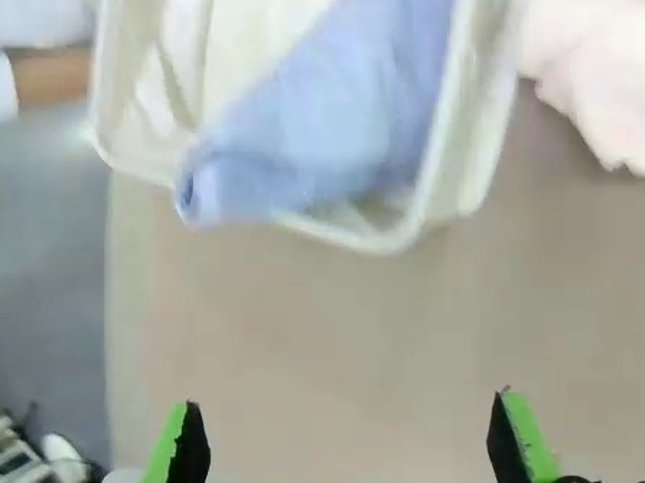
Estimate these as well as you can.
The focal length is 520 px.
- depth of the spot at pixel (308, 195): 29.8 cm
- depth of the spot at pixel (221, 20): 43.4 cm
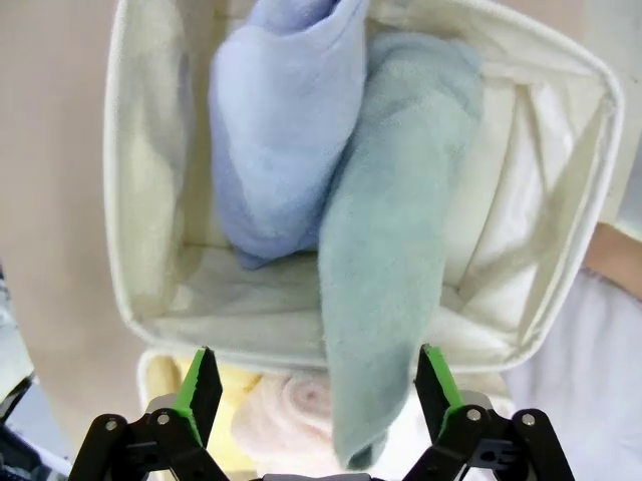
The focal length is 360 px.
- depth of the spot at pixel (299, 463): 21.5 cm
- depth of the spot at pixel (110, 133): 14.9 cm
